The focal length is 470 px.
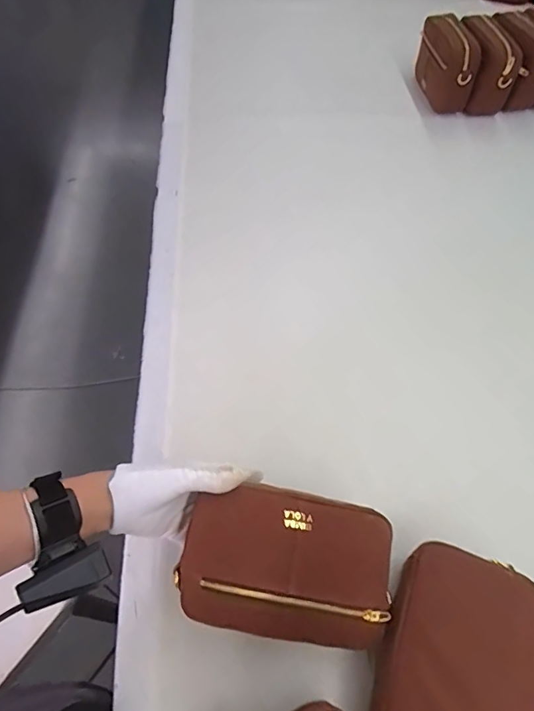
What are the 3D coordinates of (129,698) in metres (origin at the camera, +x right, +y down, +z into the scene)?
(-0.127, 0.317, 0.430)

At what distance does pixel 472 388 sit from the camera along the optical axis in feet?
2.388

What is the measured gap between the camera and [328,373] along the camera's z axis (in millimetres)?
754

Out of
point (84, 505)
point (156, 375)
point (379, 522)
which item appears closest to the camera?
point (84, 505)

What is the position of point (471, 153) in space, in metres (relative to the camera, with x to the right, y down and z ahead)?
(0.371, -0.368, 0.859)

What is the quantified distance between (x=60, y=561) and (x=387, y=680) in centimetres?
29.2

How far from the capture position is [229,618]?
42.1 cm

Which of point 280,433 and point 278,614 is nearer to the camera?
point 278,614

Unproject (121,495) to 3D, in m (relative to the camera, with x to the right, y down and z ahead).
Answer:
(-0.131, 0.126, 0.416)

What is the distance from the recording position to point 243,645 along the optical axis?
1.497ft

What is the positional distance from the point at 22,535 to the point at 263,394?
0.423m

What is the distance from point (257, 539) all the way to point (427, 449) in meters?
0.392

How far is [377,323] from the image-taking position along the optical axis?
2.462 feet

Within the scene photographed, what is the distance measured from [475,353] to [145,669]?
1.992 ft

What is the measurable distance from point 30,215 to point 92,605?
137.7cm

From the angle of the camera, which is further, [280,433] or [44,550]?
[280,433]

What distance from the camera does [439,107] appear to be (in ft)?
3.031

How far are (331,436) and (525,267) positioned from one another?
40.5 cm

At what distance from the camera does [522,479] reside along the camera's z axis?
0.667 meters

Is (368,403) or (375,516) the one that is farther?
(368,403)

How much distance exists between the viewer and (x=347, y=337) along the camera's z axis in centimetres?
75.3

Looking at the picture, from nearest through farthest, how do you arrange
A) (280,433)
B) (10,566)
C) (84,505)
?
(10,566), (84,505), (280,433)

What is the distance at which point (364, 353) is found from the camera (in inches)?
29.72
